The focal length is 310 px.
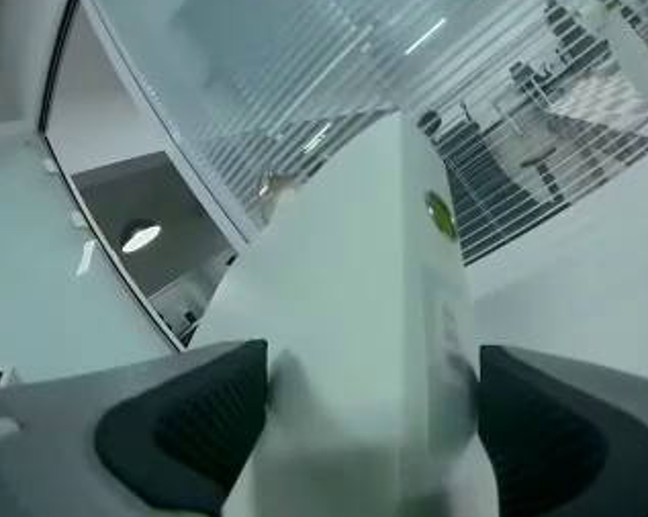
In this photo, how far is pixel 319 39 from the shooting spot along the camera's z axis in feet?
1.63

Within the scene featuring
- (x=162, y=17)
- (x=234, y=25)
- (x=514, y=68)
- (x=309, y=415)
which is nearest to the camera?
(x=309, y=415)

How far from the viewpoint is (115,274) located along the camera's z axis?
54.41 inches

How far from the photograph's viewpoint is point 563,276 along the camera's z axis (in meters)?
0.33

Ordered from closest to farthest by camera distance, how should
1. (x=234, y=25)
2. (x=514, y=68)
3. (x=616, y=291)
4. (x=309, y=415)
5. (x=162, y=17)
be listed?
(x=309, y=415), (x=616, y=291), (x=514, y=68), (x=234, y=25), (x=162, y=17)

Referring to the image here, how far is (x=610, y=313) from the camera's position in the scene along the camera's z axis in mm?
233

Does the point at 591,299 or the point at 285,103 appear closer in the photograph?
the point at 591,299

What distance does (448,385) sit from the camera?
7.7 centimetres

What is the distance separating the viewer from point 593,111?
0.35 m

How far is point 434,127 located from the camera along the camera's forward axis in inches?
19.19

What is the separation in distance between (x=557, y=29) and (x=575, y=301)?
1.378ft

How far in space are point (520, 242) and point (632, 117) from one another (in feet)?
0.97

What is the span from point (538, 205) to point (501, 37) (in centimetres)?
30.2

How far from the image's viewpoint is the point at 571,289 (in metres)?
0.30

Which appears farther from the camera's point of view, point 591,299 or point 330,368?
point 591,299

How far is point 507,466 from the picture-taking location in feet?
0.22

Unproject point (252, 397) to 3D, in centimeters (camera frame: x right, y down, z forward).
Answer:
(-2.2, 4.2, 9.3)

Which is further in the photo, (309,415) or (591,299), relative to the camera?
(591,299)

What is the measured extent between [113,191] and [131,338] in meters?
1.39

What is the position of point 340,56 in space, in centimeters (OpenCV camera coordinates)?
(2.1, -37.4, 49.8)

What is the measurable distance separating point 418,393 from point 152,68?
98.9 cm

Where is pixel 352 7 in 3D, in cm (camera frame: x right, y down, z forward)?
(3.8, -44.9, 44.1)
